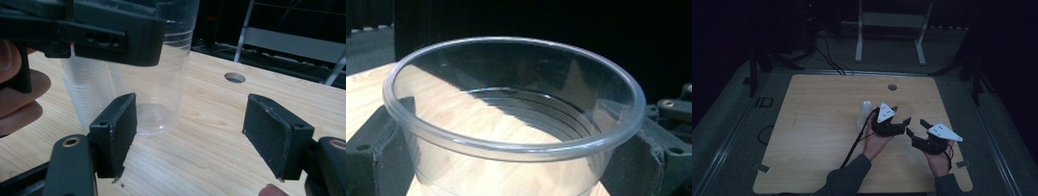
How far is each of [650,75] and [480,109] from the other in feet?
2.56

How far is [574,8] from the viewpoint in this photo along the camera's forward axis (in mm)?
925

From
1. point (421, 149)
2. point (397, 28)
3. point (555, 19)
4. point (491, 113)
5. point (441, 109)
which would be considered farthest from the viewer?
point (397, 28)

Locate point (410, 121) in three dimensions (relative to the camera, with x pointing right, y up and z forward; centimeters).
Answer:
(-2.5, -0.5, 6.4)

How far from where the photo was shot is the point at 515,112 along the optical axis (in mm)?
137

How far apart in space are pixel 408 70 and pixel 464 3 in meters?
1.23

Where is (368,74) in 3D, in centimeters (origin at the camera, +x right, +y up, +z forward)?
(-25.9, 4.1, 47.1)

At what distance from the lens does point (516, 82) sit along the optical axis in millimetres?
130

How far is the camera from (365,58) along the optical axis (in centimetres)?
187.7

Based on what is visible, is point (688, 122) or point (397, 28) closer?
point (688, 122)

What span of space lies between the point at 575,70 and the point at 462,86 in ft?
0.15

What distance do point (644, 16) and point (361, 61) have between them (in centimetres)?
170.9

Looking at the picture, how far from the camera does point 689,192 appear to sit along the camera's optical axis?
7.0 cm

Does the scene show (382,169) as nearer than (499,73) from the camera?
Yes

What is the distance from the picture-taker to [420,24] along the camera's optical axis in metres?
1.36

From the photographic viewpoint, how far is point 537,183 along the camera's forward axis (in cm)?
6.5

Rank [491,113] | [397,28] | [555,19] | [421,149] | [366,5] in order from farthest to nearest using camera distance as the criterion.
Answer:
[366,5] → [397,28] → [555,19] → [491,113] → [421,149]

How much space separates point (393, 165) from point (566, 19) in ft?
3.05

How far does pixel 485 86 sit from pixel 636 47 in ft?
2.56

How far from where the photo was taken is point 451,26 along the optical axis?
1.32m

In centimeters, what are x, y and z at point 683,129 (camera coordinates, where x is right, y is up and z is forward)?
(8.1, -1.6, 15.7)

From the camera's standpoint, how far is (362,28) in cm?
221.0

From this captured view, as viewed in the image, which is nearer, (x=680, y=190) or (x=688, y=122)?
(x=680, y=190)
